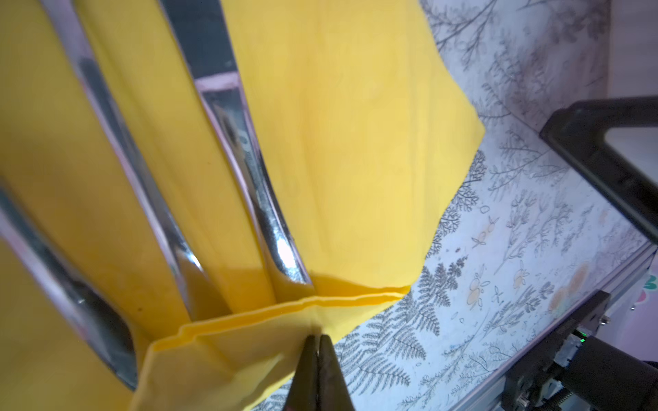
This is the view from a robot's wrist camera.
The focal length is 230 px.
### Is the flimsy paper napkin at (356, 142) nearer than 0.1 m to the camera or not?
Yes.

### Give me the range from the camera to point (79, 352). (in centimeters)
6.4 cm.

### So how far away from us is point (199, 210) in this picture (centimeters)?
6.8 cm.

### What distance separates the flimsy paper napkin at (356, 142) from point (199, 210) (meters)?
0.056 m.

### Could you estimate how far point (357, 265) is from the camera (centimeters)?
10.1 cm.

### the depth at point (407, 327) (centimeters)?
13.6 cm.

